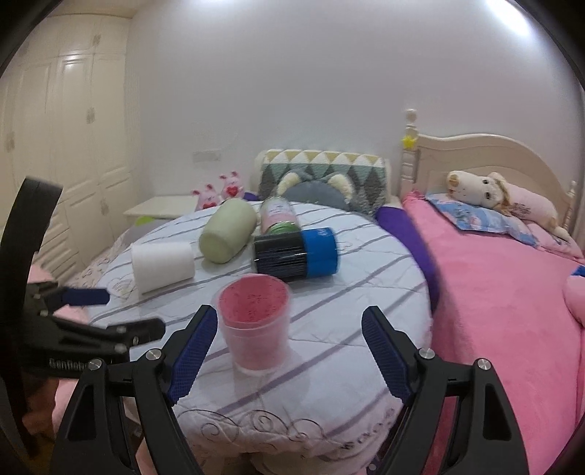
depth reading for the surface at [148, 179] - 1626 millimetres.
the surface at [187, 383] camera depth - 70 millimetres.
the surface at [237, 258] depth from viewpoint - 357 millimetres.
camera-to-surface at [229, 129] distance - 1265 millimetres.
distance from the surface at [229, 129] to the surface at [187, 383] - 1492 millimetres.
measured depth of the surface at [260, 331] - 156 millimetres.
the surface at [241, 384] or the surface at [400, 144] farther away - The surface at [400, 144].
